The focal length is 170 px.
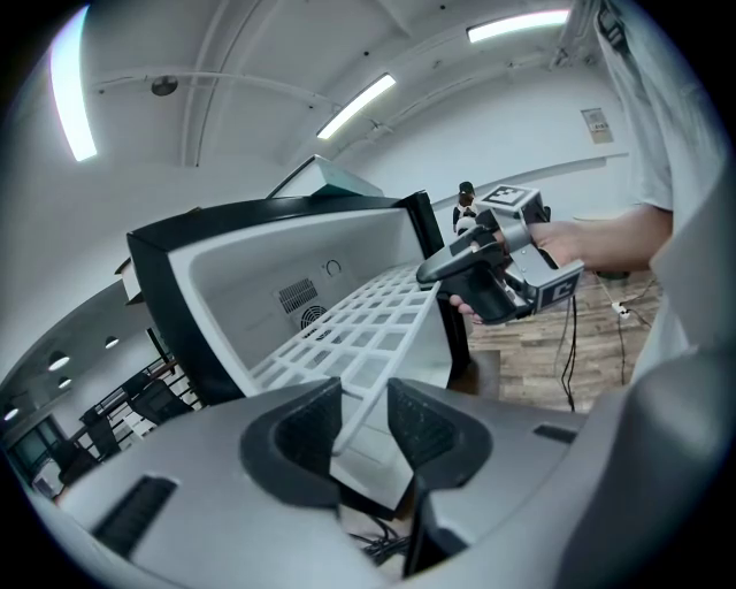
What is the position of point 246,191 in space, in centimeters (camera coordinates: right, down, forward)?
(-187.9, -158.8, 214.5)

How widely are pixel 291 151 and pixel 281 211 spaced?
344.0 cm

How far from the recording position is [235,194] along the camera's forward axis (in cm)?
201.7

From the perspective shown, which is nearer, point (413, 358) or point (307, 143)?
point (413, 358)

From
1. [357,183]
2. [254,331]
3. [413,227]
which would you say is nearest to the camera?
[357,183]

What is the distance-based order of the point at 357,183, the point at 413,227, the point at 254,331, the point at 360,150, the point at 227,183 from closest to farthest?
the point at 357,183
the point at 254,331
the point at 413,227
the point at 227,183
the point at 360,150

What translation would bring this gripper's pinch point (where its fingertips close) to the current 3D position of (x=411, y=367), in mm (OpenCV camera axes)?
(114, 156, 352)

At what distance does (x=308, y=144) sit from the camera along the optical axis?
88.72 inches

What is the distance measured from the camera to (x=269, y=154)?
2214 millimetres

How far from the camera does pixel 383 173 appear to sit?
2.782 m

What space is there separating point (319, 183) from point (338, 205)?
0.038 metres

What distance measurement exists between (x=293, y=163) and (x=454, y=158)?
2.740 metres

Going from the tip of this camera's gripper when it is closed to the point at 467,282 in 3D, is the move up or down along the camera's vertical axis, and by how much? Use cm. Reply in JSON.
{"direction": "up", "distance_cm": 6.7}

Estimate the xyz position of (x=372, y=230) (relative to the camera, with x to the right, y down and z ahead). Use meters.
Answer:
(0.010, -0.145, 0.386)

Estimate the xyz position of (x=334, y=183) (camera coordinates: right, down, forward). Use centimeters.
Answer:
(-3.4, -11.3, 15.9)

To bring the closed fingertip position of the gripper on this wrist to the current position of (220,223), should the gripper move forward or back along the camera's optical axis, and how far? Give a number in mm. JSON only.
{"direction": "back", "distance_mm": 20}

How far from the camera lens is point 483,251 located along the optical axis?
169mm

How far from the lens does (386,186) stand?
286.9cm

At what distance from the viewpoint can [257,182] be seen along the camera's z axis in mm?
2249

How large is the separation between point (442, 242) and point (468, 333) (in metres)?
0.266

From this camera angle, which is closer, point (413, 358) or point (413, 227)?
point (413, 227)

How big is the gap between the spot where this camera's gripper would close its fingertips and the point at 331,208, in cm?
16.5

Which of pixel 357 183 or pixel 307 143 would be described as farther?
pixel 307 143

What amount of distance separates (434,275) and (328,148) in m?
3.595

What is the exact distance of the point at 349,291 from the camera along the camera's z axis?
0.455 meters

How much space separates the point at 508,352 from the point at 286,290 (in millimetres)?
1646

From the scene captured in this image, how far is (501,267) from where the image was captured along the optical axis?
0.173 m
